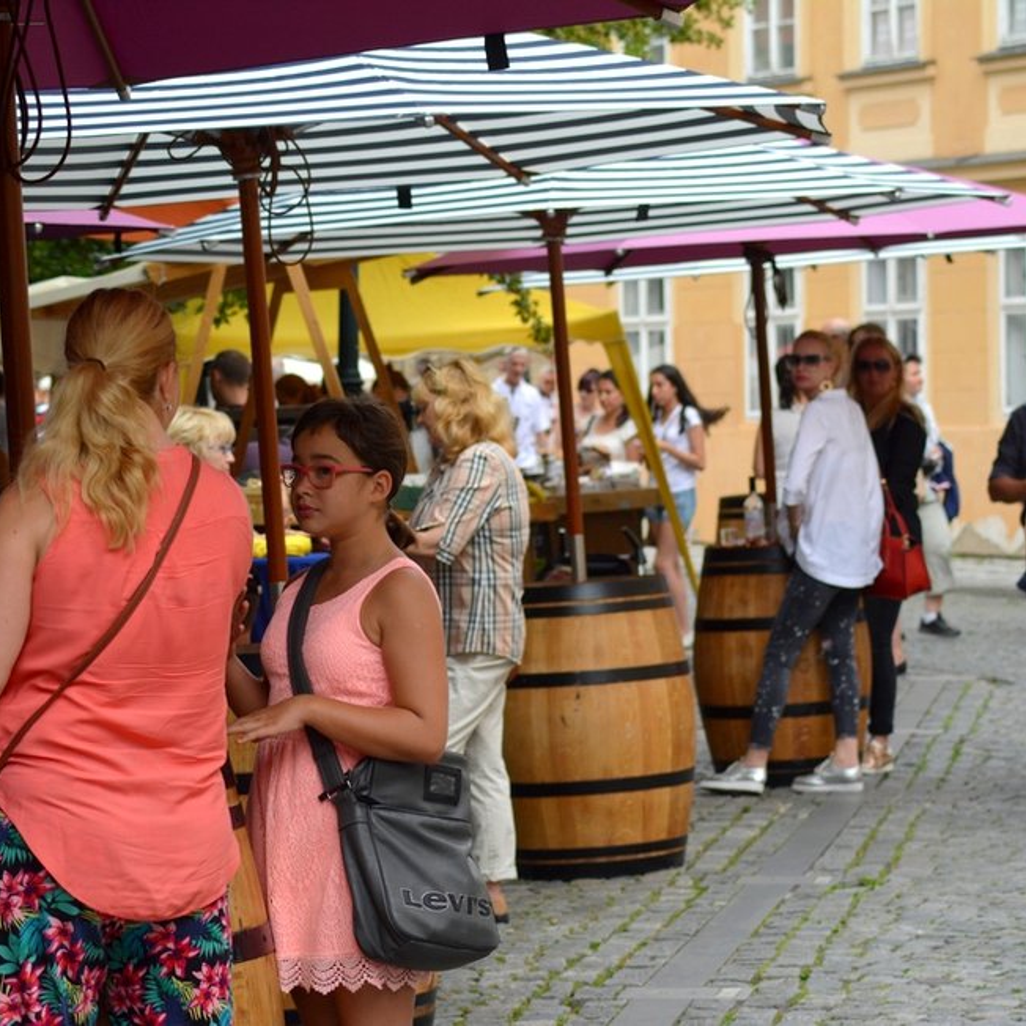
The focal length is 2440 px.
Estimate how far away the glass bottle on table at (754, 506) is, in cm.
1150.8
